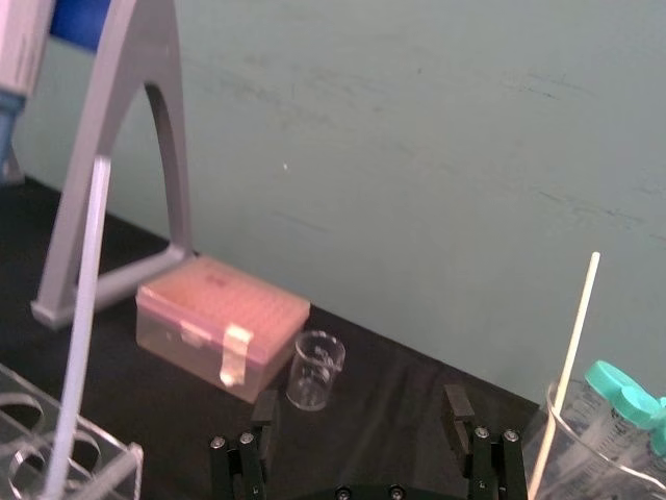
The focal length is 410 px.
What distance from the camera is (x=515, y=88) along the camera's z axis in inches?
22.12

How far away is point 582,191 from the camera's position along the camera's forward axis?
0.577 meters

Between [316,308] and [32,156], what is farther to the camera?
[32,156]

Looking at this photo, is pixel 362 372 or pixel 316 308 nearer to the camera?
pixel 362 372

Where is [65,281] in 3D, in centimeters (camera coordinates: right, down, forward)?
(-21.0, 1.9, 31.3)

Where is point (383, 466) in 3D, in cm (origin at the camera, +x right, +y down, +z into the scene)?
(3.3, 14.9, 29.0)

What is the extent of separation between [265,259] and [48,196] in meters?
0.368

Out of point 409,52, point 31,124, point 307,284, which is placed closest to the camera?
point 409,52

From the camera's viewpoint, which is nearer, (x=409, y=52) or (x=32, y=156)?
(x=409, y=52)

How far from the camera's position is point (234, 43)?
0.671m

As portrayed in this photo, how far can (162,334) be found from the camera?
315mm

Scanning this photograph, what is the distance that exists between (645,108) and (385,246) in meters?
0.401

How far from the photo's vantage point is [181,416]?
0.283m

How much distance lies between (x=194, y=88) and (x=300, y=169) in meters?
0.241

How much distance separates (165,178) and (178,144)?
4.3 cm

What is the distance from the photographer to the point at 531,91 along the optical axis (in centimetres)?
55.7

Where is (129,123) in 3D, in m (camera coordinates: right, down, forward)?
(-0.397, -0.255, 0.779)

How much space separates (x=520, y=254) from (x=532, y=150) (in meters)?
0.157

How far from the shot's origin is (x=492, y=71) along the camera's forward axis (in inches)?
22.22

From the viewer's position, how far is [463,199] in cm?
63.3

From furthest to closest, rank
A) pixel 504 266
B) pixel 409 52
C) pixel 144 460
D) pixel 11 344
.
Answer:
pixel 504 266 → pixel 409 52 → pixel 11 344 → pixel 144 460

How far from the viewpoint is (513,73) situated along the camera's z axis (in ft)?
1.828

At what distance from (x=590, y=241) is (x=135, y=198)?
82.2cm
